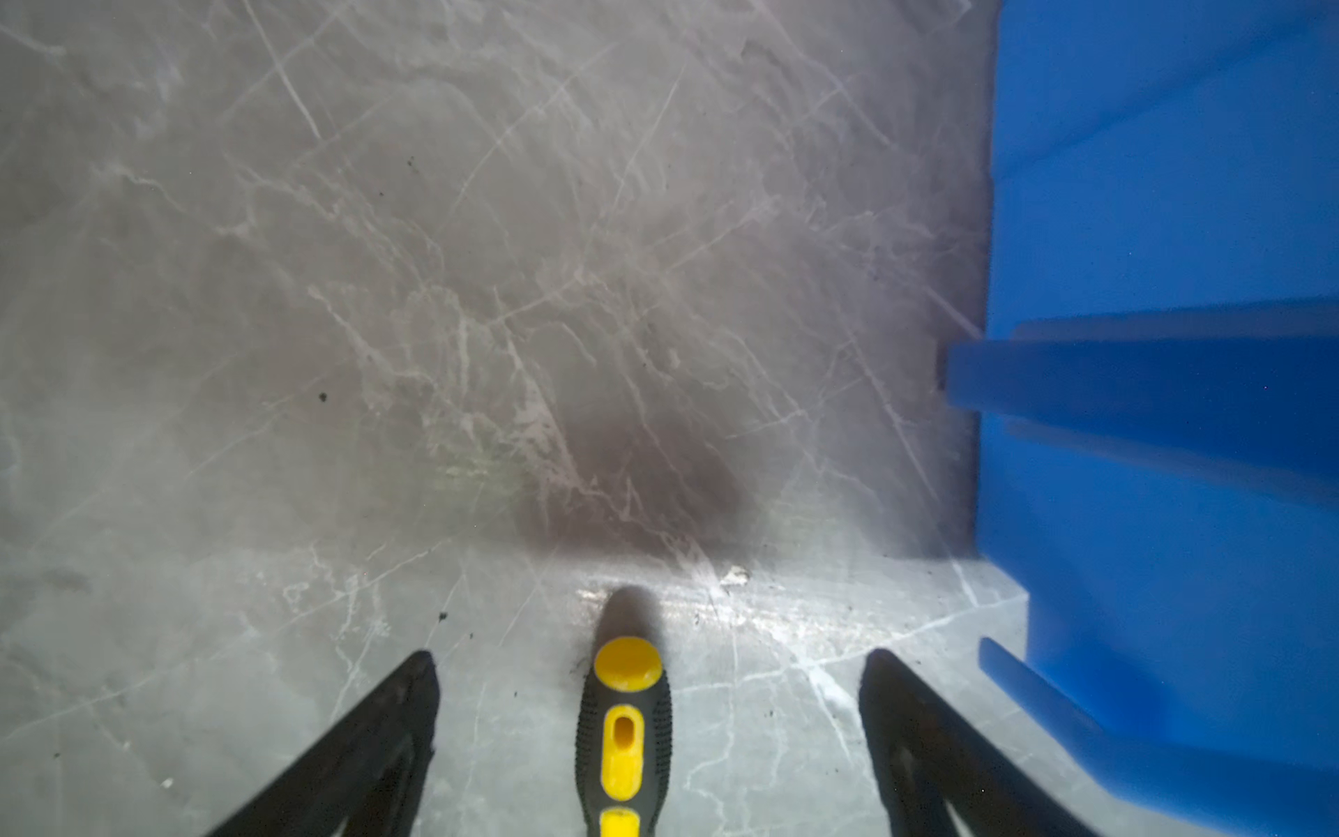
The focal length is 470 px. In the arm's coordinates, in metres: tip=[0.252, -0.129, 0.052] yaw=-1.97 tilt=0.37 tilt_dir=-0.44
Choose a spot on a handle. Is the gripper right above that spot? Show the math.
Handle: pixel (623, 731)
Spot straight below the gripper: (648, 584)
Error right in the image ≈ -0.006 m
Error up in the image ≈ -0.026 m
Image right, in the arm's axes = (cos(yaw), sin(yaw)) = (cos(-1.97), sin(-1.97)) = (-0.389, -0.921)
Image up, in the arm's axes = (-sin(yaw), cos(yaw)) = (0.921, -0.389)
Move = error right × image right + error up × image up = -0.006 × (-0.389, -0.921) + (-0.026) × (0.921, -0.389) = (-0.022, 0.016) m
New position = tip + move = (0.252, -0.129) + (-0.022, 0.016) = (0.230, -0.113) m
Length of the move = √((-0.022)² + 0.016²) = 0.027 m
Lined up (within 0.02 m)? 0.027 ≥ 0.02, so no
